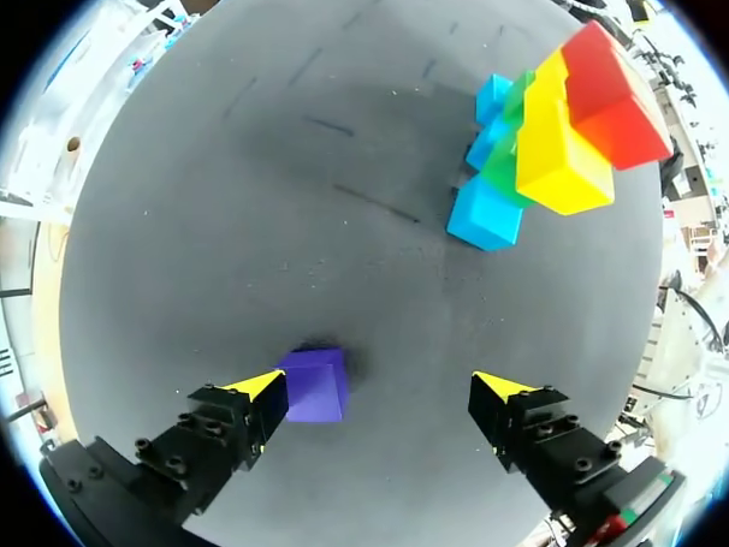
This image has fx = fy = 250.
- Depth to the purple cube at x=314, y=384, please. (Unit: m)
- 0.108 metres
- What's the additional depth of the surface at x=452, y=153 compared with the surface at x=556, y=162, in m?
- 0.085 metres
- Which is farther away in this picture, the surface at x=285, y=261 or the surface at x=541, y=137?
- the surface at x=285, y=261
- How far into the scene is the surface at x=243, y=287, counting from the camera, in m?
- 0.136 metres
